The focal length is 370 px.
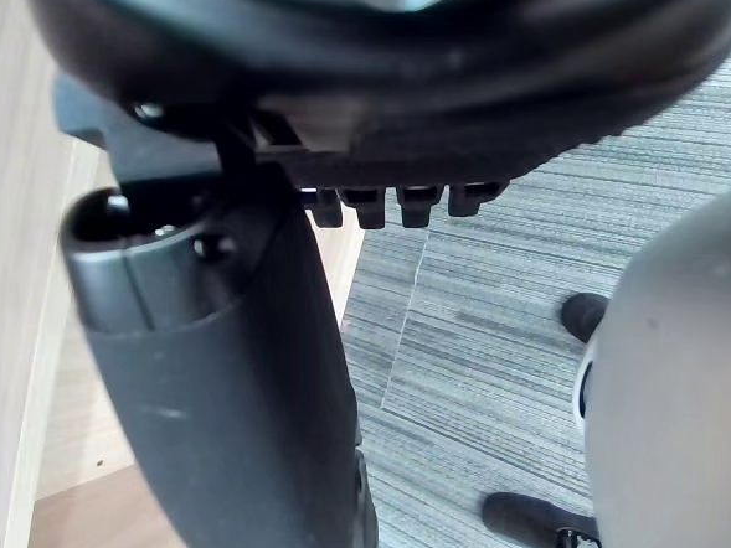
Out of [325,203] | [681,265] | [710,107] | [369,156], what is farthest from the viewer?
[710,107]

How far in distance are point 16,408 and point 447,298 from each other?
50.6cm

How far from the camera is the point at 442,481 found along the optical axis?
1.893ft

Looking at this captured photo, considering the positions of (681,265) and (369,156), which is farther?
(681,265)

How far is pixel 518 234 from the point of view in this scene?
55.5 centimetres

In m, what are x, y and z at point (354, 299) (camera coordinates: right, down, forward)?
(-0.019, 0.045, 0.661)

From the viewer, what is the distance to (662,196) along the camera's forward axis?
0.485m

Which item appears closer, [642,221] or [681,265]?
[681,265]

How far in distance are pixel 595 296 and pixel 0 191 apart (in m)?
0.623

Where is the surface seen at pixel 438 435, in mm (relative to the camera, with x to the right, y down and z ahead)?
(116, 255, 584)

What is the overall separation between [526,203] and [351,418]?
0.547 meters

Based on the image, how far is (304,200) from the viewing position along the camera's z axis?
10.4 centimetres

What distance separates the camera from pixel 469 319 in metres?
0.576

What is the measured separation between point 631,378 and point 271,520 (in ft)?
0.455

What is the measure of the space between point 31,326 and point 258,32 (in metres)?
0.346

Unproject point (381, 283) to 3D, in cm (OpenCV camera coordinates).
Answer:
(2.8, 1.6, 64.2)

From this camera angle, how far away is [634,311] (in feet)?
0.478

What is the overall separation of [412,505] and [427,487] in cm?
4.1

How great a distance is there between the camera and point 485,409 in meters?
0.558

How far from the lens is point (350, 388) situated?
83mm

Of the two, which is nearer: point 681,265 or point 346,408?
point 346,408

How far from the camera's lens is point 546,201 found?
54.2cm

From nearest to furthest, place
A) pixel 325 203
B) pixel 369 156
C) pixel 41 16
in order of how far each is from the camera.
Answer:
pixel 41 16
pixel 369 156
pixel 325 203
